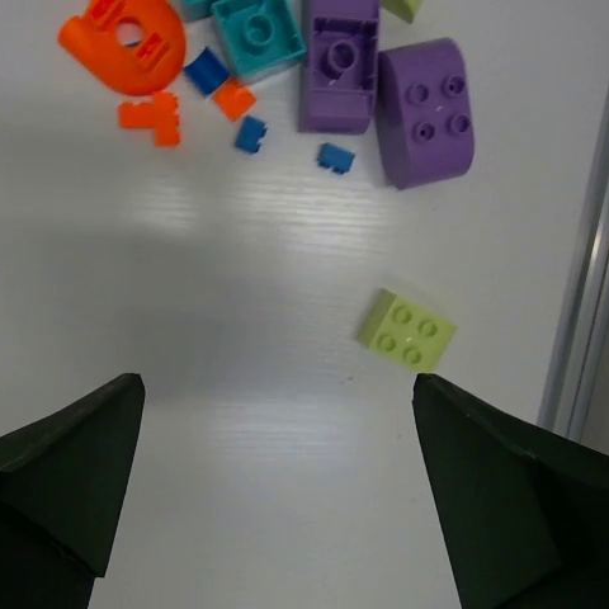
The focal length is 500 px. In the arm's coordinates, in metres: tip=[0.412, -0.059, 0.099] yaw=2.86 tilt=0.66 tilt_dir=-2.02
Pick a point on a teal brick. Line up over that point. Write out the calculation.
Teal brick: pixel (258, 33)
Going straight down, the gripper lands at: (249, 306)
Offset right in the image ≈ 0.005 m
Offset up in the image ≈ 0.127 m
Image right, in the arm's axes = (cos(yaw), sin(yaw)) = (cos(2.86), sin(2.86)) = (-0.961, 0.278)
Image up, in the arm's axes = (-sin(yaw), cos(yaw)) = (-0.278, -0.961)
Move = offset right × image right + offset up × image up = 0.005 × (-0.961, 0.278) + 0.127 × (-0.278, -0.961) = (-0.040, -0.121) m
Goal = tip + move = (0.412, -0.059) + (-0.040, -0.121) = (0.372, -0.180) m
Distance to move = √((-0.040)² + (-0.121)²) = 0.127 m
Lined up before moving (within 0.02 m)? 0.127 ≥ 0.02, so no
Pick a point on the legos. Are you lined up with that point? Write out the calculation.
Legos: pixel (338, 71)
Going straight down, the gripper lands at: (249, 306)
Offset right in the image ≈ 0.039 m
Offset up in the image ≈ 0.110 m
Image right, in the arm's axes = (cos(yaw), sin(yaw)) = (cos(2.86), sin(2.86)) = (-0.961, 0.278)
Image up, in the arm's axes = (-sin(yaw), cos(yaw)) = (-0.278, -0.961)
Move = offset right × image right + offset up × image up = 0.039 × (-0.961, 0.278) + 0.110 × (-0.278, -0.961) = (-0.068, -0.095) m
Goal = tip + move = (0.412, -0.059) + (-0.068, -0.095) = (0.344, -0.154) m
Distance to move = √((-0.068)² + (-0.095)²) = 0.117 m
Lined up (within 0.02 m)? 0.117 ≥ 0.02, so no
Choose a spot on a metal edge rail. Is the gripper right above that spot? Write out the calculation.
Metal edge rail: pixel (607, 217)
Going straight down, the gripper lands at: (249, 306)
Offset right in the image ≈ 0.204 m
Offset up in the image ≈ 0.046 m
Image right, in the arm's axes = (cos(yaw), sin(yaw)) = (cos(2.86), sin(2.86)) = (-0.961, 0.278)
Image up, in the arm's axes = (-sin(yaw), cos(yaw)) = (-0.278, -0.961)
Move = offset right × image right + offset up × image up = 0.204 × (-0.961, 0.278) + 0.046 × (-0.278, -0.961) = (-0.209, 0.013) m
Goal = tip + move = (0.412, -0.059) + (-0.209, 0.013) = (0.203, -0.046) m
Distance to move = √((-0.209)² + 0.013²) = 0.209 m
Lined up (within 0.02 m)? 0.209 ≥ 0.02, so no
